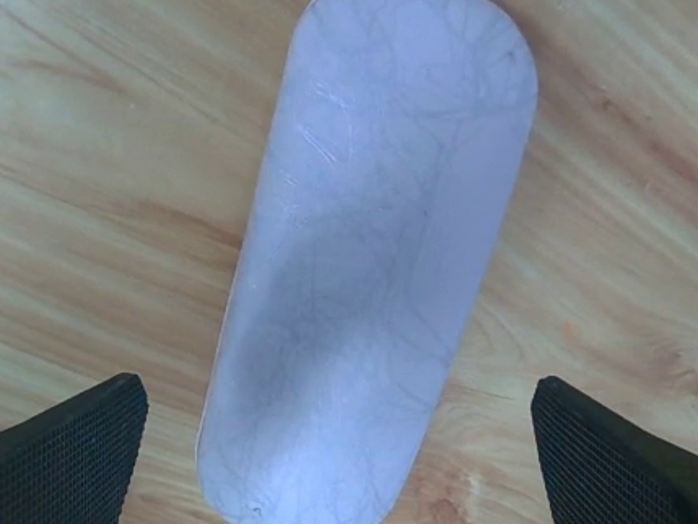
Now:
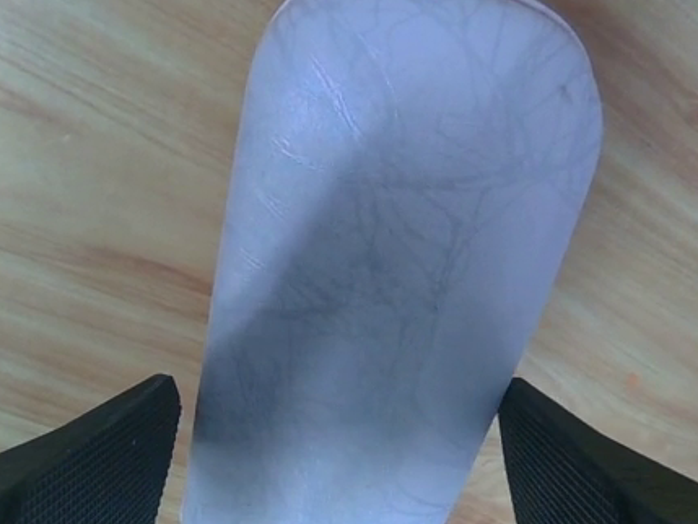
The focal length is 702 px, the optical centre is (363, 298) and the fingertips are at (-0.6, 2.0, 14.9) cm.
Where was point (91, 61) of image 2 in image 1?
[160, 46]
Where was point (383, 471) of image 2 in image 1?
[382, 363]
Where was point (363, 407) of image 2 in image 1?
[368, 303]
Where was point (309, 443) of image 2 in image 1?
[323, 338]
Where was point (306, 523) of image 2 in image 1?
[316, 419]
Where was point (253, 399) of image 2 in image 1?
[279, 298]
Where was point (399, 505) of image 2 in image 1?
[394, 398]
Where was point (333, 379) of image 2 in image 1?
[346, 276]
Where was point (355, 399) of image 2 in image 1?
[362, 295]
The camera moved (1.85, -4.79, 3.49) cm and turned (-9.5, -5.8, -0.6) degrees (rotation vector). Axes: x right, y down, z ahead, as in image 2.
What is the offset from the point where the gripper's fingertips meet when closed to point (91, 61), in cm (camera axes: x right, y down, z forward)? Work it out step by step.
Match in image 1: (160, 46)
Lens distortion: small
Corrected for the turn = (160, 46) rotated by (9.5, 5.8, 0.6) degrees = (226, -89)
Shift in y = -89 - 61 = -150 px
Pixels from centre = -89 - 298 = -387 px
Depth = (focal length × move down - pixels from centre × move ahead) / shift = (702 × (-4.79) - (-387) × 3.49) / (-150) = (-3362.58 - (-1350.63)) / (-150) = -2011.95 / (-150) = 13.4 cm
Right of the camera = (x - centre x) × depth / focal length = (91 - 363) × 13.4 / 702 = -5.2 cm
Down from the camera = (y - centre y) × depth / focal length = (61 - 298) × 13.4 / 702 = -4.5 cm
From the fingertips = (right, down, depth) - fingertips = (-5.2, -4.5, 13.4) - (-0.6, 2.0, 14.9) = (-4.6, -6.5, -1.5) cm
Would the fingertips close on that exact spot? no
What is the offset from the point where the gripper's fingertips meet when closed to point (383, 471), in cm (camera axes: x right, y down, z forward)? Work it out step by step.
Match in image 1: (382, 363)
Lens distortion: small
Corrected for the turn = (382, 363) rotated by (9.5, 5.8, 0.6) degrees = (454, 247)
Shift in y = 247 - 471 = -224 px
Pixels from centre = 247 - 298 = -51 px
Depth = (focal length × move down - pixels from centre × move ahead) / shift = (702 × (-4.79) - (-51) × 3.49) / (-224) = (-3362.58 - (-177.99)) / (-224) = -3184.59 / (-224) = 14.2 cm
Right of the camera = (x - centre x) × depth / focal length = (383 - 363) × 14.2 / 702 = 0.4 cm
Down from the camera = (y - centre y) × depth / focal length = (471 - 298) × 14.2 / 702 = 3.5 cm
From the fingertips = (right, down, depth) - fingertips = (0.4, 3.5, 14.2) - (-0.6, 2.0, 14.9) = (1.0, 1.5, -0.7) cm
Would the fingertips close on that exact spot? yes
